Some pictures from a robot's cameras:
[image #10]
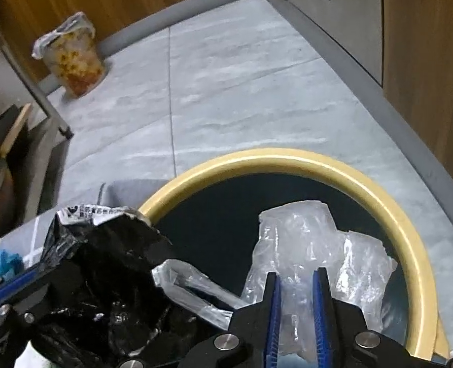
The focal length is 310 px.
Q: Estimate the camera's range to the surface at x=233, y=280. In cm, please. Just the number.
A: 36.6
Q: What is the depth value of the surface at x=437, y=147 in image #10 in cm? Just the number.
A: 37.1
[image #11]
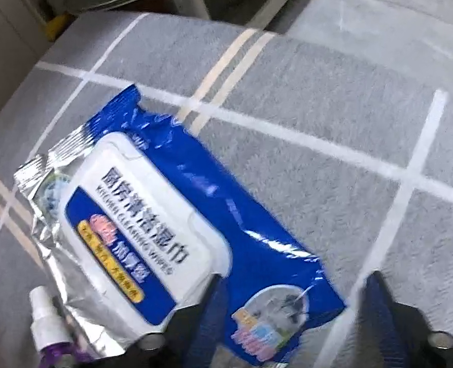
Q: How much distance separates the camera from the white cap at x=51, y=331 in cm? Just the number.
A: 13.5
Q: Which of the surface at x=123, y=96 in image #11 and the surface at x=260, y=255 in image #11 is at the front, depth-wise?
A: surface at x=260, y=255 in image #11
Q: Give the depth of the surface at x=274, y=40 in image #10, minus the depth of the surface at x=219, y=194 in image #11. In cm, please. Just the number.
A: 81.5
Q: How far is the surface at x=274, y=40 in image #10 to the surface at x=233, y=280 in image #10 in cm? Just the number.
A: 83.9
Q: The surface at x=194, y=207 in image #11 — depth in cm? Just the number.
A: 12.9
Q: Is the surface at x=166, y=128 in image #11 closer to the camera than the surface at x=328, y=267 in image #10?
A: no
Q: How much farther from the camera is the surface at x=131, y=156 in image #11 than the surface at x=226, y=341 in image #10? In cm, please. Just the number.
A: 6.7
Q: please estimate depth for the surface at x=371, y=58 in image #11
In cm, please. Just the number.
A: 44.8
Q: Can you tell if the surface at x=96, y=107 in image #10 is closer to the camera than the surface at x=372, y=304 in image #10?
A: no
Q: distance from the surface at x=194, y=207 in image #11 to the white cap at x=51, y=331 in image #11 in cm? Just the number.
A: 10.7
